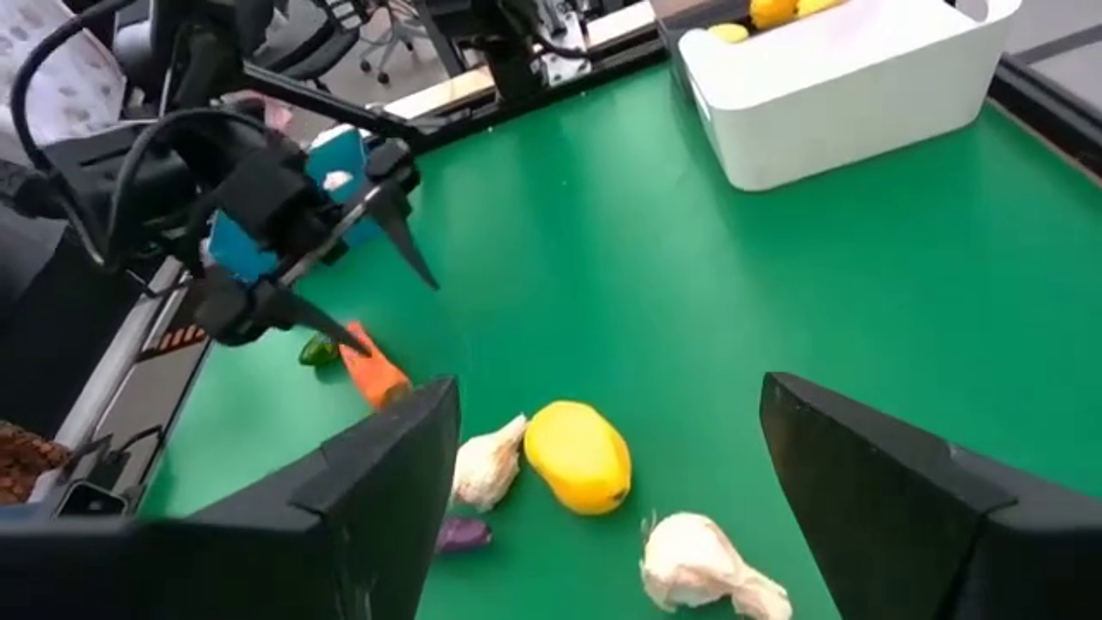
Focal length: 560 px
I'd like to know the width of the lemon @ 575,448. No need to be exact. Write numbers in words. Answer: forty-five millimetres
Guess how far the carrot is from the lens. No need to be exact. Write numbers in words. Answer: four hundred seven millimetres
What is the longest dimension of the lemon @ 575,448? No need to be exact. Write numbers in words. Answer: sixty-six millimetres
